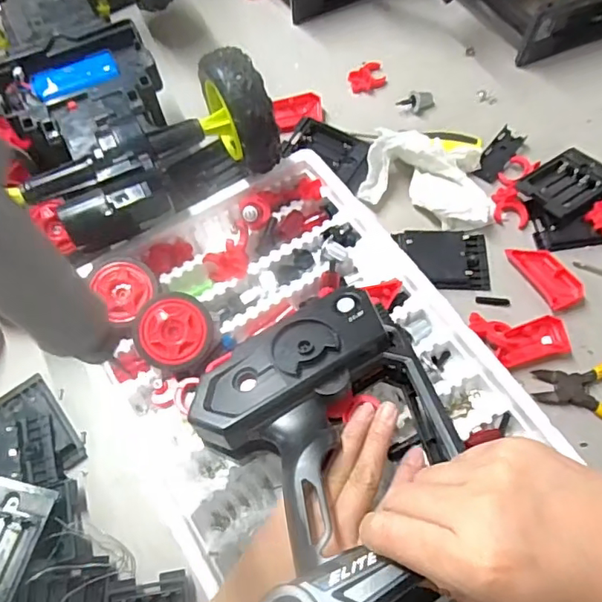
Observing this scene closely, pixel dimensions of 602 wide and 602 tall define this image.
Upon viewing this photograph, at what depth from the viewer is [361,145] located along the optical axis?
51.3cm

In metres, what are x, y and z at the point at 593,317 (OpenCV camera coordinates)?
(0.243, 0.014, 0.440)

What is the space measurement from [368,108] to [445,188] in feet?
0.411

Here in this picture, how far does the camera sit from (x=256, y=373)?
0.335m

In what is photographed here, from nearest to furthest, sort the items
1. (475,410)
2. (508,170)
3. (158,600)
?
(158,600) < (475,410) < (508,170)

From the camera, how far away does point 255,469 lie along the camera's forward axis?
37.2 centimetres

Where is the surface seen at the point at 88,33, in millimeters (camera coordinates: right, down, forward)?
(-189, -238, 484)

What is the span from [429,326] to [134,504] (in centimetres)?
26.0

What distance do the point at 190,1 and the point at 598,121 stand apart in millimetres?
460

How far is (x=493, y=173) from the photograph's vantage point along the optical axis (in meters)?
0.505

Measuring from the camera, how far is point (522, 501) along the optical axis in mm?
210

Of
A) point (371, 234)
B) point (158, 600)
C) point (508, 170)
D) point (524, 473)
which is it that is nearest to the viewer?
point (524, 473)

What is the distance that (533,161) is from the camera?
0.498 m

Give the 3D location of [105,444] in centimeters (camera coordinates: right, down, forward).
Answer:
(-15.1, 11.1, 40.9)

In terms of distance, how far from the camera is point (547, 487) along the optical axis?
8.43 inches

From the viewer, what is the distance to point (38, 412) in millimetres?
405

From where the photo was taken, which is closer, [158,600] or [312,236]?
[158,600]

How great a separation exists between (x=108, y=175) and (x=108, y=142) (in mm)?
26

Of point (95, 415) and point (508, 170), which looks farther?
point (508, 170)

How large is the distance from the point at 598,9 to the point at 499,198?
23.2cm

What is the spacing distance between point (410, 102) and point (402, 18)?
5.25 inches

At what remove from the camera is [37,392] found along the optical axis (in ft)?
1.383

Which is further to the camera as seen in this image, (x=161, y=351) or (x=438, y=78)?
(x=438, y=78)
